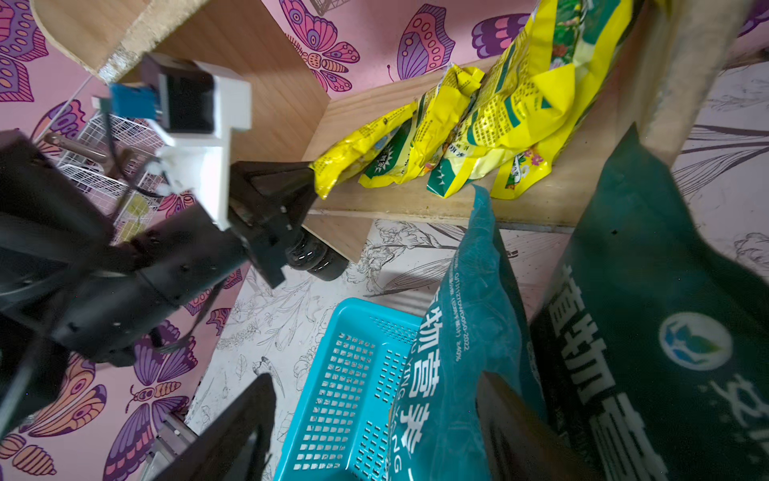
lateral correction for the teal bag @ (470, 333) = right
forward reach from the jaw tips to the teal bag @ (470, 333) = 6.4 centimeters
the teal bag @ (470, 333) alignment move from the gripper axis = right 5.7 centimeters, down 3.9 centimeters
